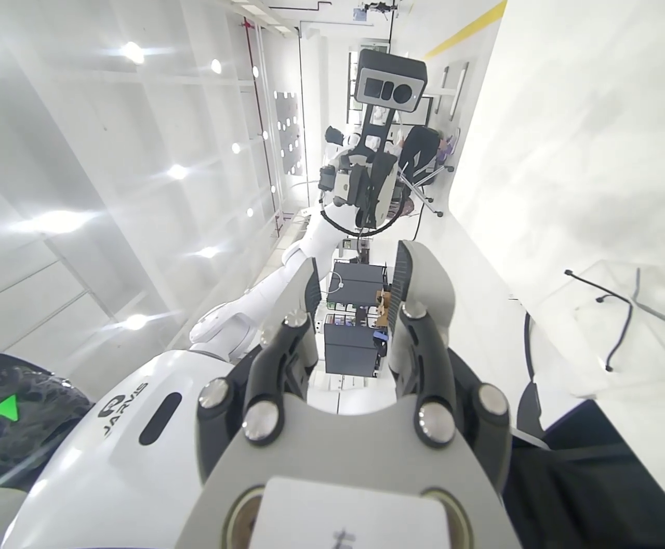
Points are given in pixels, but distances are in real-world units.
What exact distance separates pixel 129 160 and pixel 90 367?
3305 mm

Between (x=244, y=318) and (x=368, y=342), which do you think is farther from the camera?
(x=368, y=342)

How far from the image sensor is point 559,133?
299mm

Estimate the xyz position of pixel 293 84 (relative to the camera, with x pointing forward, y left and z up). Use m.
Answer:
(6.201, 1.581, 4.631)

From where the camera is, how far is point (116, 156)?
362.2cm

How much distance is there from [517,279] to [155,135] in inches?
224.45

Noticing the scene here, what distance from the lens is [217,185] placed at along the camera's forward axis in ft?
17.061

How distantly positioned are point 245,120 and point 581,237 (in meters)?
7.065

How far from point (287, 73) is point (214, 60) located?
187.4cm

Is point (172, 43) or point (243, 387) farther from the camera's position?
point (172, 43)

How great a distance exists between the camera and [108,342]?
3777 mm

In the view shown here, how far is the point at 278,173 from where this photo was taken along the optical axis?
22.562 ft

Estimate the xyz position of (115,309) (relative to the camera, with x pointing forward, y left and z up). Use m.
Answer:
(3.887, 3.989, -0.882)

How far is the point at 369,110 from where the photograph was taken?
0.265 m

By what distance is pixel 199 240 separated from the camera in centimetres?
494.9

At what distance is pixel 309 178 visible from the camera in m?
6.931

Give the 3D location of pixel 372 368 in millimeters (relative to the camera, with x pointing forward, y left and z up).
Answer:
(5162, -439, -2503)

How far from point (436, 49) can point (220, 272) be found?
5893 millimetres

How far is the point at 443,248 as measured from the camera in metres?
2.511

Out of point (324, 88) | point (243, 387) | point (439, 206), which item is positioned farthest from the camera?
point (324, 88)

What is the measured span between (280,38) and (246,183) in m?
3.733

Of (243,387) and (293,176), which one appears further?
(293,176)

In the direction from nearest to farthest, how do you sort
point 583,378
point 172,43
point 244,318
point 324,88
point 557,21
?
point 583,378 < point 557,21 < point 244,318 < point 172,43 < point 324,88
